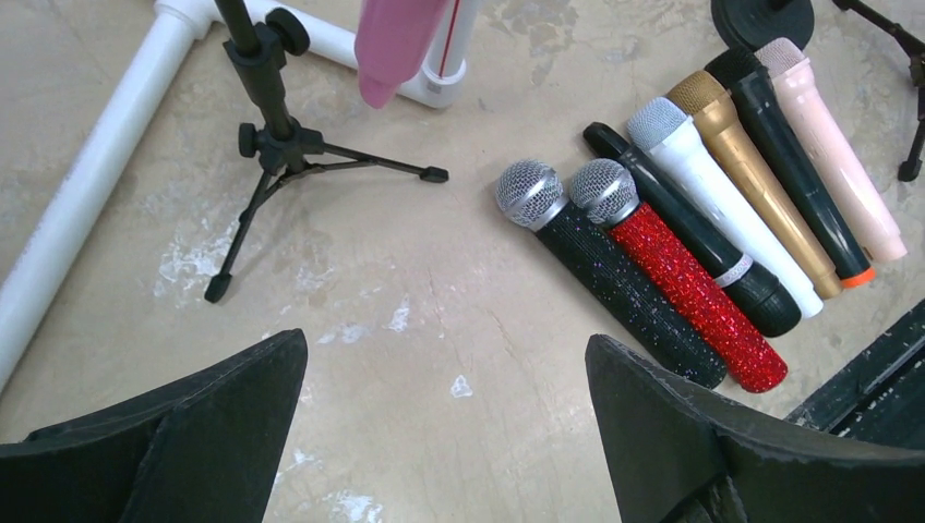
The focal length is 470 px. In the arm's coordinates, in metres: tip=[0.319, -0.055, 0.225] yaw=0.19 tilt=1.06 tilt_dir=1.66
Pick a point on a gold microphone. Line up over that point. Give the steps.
Gold microphone: pixel (698, 95)
Going straight down, the gripper lands at: (409, 355)
Offset right in the picture: about 0.235 m
Offset up in the picture: about 0.216 m
Picture right, in the arm's axes = (cos(yaw), sin(yaw)) = (cos(0.19), sin(0.19)) = (0.982, 0.189)
Picture up, in the arm's axes = (-sin(yaw), cos(yaw)) = (-0.189, 0.982)
Move = offset right * picture right + offset up * picture up = 0.235 * (0.982, 0.189) + 0.216 * (-0.189, 0.982) = (0.190, 0.257) m
Goal = tip + move = (0.319, -0.055) + (0.190, 0.257) = (0.509, 0.202) m
Length of the move = sqrt(0.190^2 + 0.257^2) = 0.320 m
Lined up to begin with (within 0.02 m)? 0.320 >= 0.02, so no
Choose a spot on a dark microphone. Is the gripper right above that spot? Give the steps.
Dark microphone: pixel (535, 204)
Going straight down, the gripper lands at: (409, 355)
Offset right in the picture: about 0.086 m
Offset up in the picture: about 0.108 m
Picture right, in the arm's axes = (cos(yaw), sin(yaw)) = (cos(0.19), sin(0.19)) = (0.982, 0.189)
Picture up, in the arm's axes = (-sin(yaw), cos(yaw)) = (-0.189, 0.982)
Move = offset right * picture right + offset up * picture up = 0.086 * (0.982, 0.189) + 0.108 * (-0.189, 0.982) = (0.064, 0.122) m
Goal = tip + move = (0.319, -0.055) + (0.064, 0.122) = (0.383, 0.067) m
Length of the move = sqrt(0.064^2 + 0.122^2) = 0.138 m
Lined up (within 0.02 m)? 0.138 >= 0.02, so no
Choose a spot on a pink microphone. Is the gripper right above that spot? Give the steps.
Pink microphone: pixel (399, 22)
Going straight down, the gripper lands at: (409, 355)
Offset right in the picture: about -0.018 m
Offset up in the picture: about 0.130 m
Picture right, in the arm's axes = (cos(yaw), sin(yaw)) = (cos(0.19), sin(0.19)) = (0.982, 0.189)
Picture up, in the arm's axes = (-sin(yaw), cos(yaw)) = (-0.189, 0.982)
Move = offset right * picture right + offset up * picture up = -0.018 * (0.982, 0.189) + 0.130 * (-0.189, 0.982) = (-0.042, 0.124) m
Goal = tip + move = (0.319, -0.055) + (-0.042, 0.124) = (0.277, 0.069) m
Length of the move = sqrt((-0.042)^2 + 0.124^2) = 0.131 m
Lined up (within 0.02 m)? 0.131 >= 0.02, so no
